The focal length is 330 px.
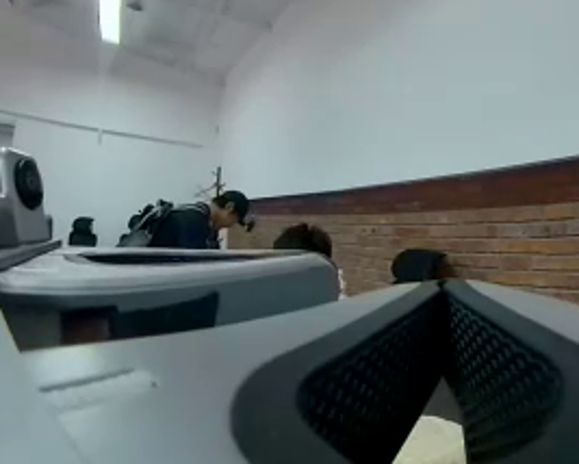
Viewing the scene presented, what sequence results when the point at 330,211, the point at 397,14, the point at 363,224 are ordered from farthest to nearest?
1. the point at 330,211
2. the point at 363,224
3. the point at 397,14

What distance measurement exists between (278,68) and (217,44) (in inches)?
52.12

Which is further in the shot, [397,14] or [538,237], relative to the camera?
[397,14]

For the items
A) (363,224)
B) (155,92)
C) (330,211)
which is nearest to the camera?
(363,224)

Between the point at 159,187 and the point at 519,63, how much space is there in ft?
13.953

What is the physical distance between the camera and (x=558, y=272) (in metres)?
0.865

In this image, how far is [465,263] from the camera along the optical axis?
1.237 m

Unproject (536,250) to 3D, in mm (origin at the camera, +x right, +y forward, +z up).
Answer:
(805, 929, -116)

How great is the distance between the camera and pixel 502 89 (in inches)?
33.91

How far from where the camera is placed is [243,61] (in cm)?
371.6

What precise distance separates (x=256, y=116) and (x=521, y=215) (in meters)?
2.661

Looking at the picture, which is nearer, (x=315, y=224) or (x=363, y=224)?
(x=363, y=224)

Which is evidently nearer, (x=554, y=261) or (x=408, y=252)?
(x=554, y=261)

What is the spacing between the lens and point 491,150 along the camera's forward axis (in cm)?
93.9

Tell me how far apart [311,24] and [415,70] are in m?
1.311

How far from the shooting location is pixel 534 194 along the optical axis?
90.6cm

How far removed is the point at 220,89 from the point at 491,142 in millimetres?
4179

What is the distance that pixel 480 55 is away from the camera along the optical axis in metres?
0.922

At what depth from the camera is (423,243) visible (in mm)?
1442

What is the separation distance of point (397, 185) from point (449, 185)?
0.816ft

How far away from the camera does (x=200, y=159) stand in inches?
175.89

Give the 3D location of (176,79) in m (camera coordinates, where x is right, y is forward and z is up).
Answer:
(-1.563, 4.215, 1.820)

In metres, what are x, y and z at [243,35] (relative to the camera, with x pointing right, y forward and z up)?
(-0.624, 3.279, 1.983)
